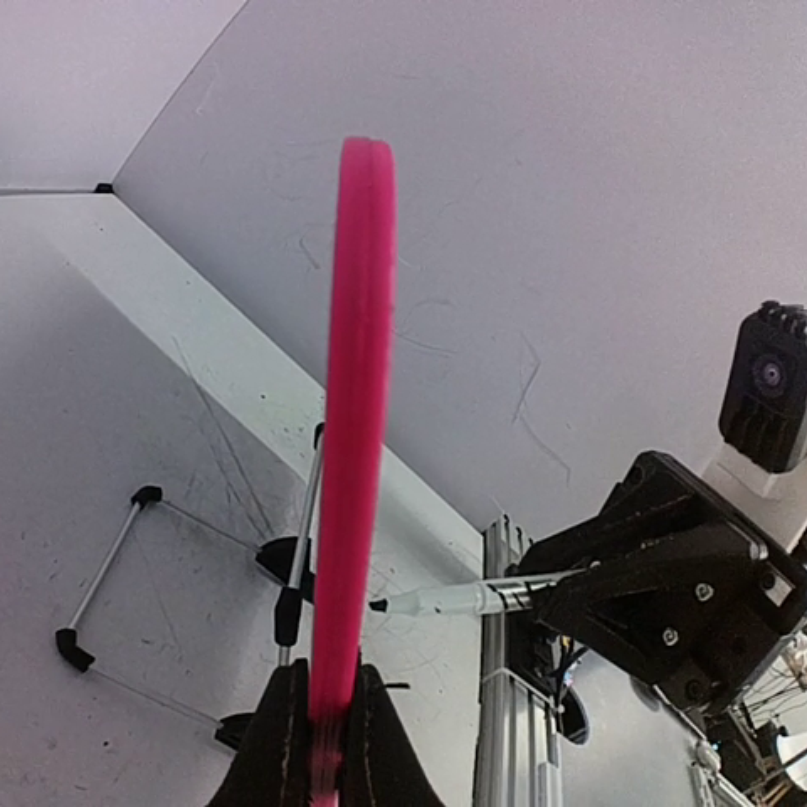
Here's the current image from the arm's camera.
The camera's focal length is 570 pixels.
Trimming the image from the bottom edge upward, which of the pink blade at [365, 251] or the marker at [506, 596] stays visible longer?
the pink blade
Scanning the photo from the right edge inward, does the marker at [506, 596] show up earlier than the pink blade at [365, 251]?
yes
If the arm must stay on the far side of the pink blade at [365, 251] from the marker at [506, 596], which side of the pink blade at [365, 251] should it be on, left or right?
left
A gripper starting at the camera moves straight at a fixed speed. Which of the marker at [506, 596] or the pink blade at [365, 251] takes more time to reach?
the marker
